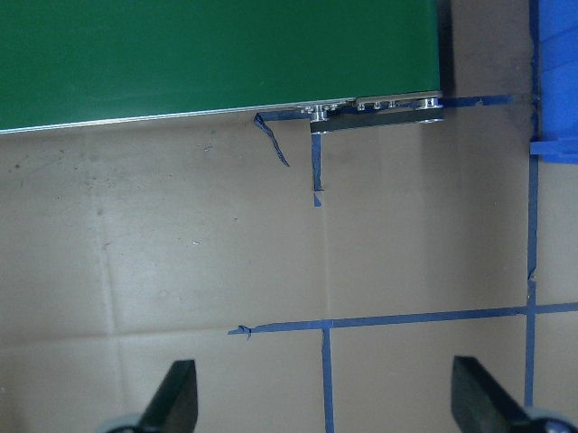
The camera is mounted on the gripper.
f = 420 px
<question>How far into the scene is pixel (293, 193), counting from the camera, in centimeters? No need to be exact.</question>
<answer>46 centimeters.</answer>
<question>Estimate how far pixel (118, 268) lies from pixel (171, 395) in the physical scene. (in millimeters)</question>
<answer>392 millimeters.</answer>
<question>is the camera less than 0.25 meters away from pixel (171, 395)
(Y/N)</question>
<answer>Y.</answer>
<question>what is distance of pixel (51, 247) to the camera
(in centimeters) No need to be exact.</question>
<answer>47 centimeters.</answer>
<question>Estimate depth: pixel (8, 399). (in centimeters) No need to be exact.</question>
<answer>50 centimeters.</answer>
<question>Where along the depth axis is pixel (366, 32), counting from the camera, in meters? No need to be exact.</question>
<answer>0.37 meters.</answer>
